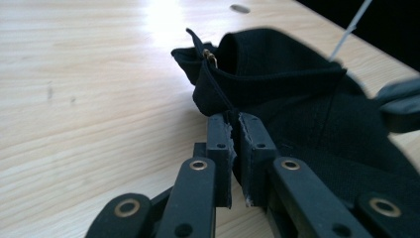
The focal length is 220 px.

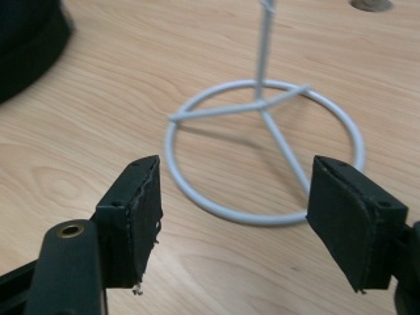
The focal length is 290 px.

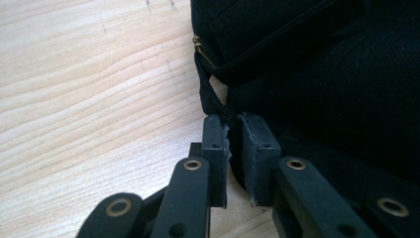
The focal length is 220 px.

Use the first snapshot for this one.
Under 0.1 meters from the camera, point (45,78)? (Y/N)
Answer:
N.
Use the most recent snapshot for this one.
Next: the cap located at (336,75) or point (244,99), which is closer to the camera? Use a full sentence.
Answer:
Of the cap located at (336,75) and point (244,99), the one in front from the camera's view is the cap located at (336,75).
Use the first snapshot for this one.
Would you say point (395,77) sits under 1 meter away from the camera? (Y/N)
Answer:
Y.
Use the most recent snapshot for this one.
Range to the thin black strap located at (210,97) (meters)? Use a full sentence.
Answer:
Measured from the camera, the thin black strap located at (210,97) is 0.112 meters away.
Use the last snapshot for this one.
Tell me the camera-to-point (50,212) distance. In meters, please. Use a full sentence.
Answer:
Point (50,212) appears at a camera distance of 0.122 meters.
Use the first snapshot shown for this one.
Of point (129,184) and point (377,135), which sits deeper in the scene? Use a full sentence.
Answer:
Between point (129,184) and point (377,135), the more distant from the lens is point (129,184).
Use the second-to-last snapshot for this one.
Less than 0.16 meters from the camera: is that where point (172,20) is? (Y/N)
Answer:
N.
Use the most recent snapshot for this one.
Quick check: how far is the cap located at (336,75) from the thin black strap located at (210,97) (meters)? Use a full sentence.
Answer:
Measured in 3D, the distance from the cap located at (336,75) to the thin black strap located at (210,97) is 0.060 meters.
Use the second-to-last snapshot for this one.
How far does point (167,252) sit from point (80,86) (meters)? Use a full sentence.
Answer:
From point (80,86) to point (167,252) it is 0.186 meters.
